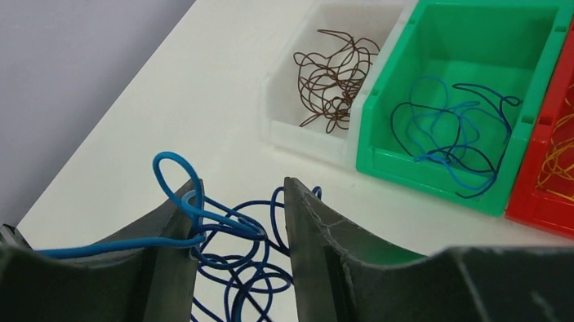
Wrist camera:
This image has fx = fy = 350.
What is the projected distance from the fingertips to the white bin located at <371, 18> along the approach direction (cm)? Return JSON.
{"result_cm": 27.8}
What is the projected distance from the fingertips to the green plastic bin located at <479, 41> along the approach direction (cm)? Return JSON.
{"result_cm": 21.6}
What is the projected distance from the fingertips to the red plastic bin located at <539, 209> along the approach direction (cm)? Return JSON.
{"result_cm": 3.9}
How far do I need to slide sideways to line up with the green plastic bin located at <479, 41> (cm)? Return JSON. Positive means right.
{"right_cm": 23.3}
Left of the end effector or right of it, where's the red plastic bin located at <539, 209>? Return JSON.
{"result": "right"}
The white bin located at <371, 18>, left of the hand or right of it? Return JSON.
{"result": "right"}
